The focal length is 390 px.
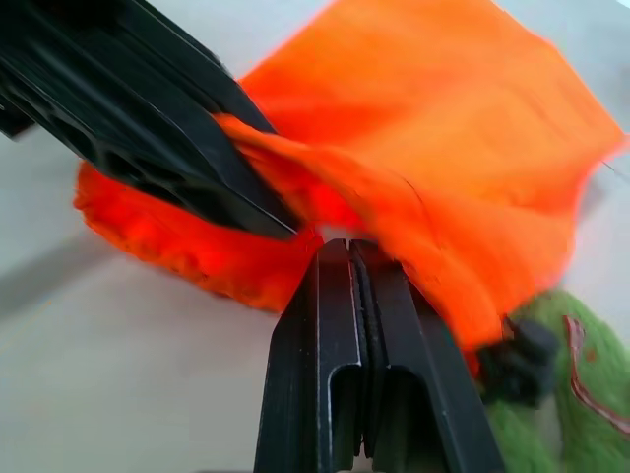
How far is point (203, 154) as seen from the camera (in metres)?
0.082

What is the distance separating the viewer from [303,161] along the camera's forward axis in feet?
0.267

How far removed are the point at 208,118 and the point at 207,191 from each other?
0.016 metres

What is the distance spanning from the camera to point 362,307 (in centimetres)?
6.7

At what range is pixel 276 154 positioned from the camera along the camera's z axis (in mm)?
83

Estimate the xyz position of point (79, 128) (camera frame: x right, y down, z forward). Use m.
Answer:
(-0.048, -0.022, 0.079)

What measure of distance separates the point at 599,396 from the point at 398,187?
0.403 feet

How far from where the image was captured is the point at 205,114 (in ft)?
0.282

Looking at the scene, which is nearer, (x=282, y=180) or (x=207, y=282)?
(x=282, y=180)

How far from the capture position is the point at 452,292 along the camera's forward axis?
0.235 ft

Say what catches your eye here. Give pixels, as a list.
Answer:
- green fuzzy ring [552,423]

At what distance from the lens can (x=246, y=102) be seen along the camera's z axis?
3.87 inches

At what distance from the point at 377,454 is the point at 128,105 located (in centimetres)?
8.0

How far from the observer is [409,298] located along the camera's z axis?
67mm

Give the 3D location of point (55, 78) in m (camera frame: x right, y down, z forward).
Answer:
(-0.051, -0.032, 0.077)

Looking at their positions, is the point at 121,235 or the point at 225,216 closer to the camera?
the point at 225,216

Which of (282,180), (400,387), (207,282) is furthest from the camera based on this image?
(207,282)
